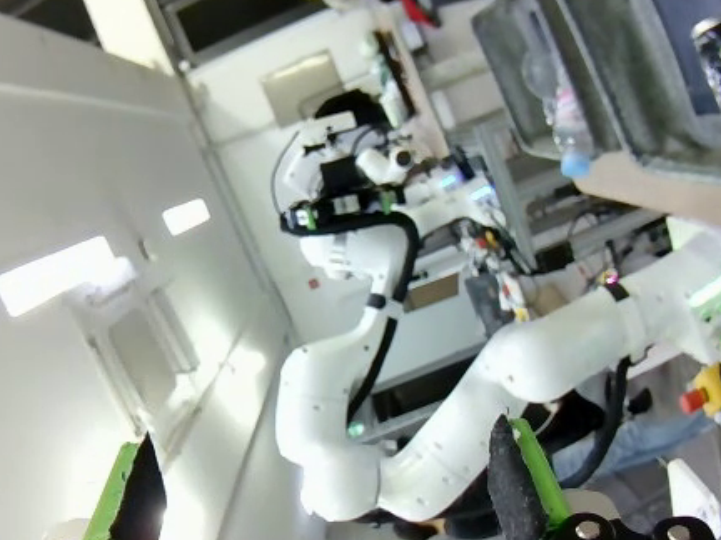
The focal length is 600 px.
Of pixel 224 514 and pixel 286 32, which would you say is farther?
pixel 286 32

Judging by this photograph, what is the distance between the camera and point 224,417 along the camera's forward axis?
3.768 meters

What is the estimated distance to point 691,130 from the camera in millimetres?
523

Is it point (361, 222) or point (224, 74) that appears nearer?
point (361, 222)

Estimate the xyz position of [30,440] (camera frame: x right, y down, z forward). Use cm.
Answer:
(-123.1, 64.6, 200.3)

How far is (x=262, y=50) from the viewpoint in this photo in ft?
19.062

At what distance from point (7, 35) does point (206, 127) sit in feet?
9.278

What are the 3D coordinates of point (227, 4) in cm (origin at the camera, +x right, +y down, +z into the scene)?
(-124.9, -260.1, 547.1)

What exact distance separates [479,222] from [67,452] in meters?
1.902

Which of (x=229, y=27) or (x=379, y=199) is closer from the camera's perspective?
(x=379, y=199)

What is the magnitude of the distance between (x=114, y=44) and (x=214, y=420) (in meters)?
3.489

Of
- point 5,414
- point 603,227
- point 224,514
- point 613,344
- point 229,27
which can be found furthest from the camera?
point 229,27

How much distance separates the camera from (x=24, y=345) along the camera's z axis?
7.315 feet

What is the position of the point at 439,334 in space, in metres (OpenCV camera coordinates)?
(0.743, 0.595, 5.654)

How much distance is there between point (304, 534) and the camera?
4.001 meters

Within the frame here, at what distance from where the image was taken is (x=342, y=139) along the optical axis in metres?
0.847

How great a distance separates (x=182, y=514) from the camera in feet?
8.960

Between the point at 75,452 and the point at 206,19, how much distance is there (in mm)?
4568

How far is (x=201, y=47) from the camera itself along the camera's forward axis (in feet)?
18.224

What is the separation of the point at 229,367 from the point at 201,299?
1.752ft

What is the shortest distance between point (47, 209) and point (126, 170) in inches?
49.51

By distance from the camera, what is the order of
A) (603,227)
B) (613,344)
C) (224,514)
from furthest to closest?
(224,514) → (603,227) → (613,344)

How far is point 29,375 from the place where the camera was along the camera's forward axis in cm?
216.5
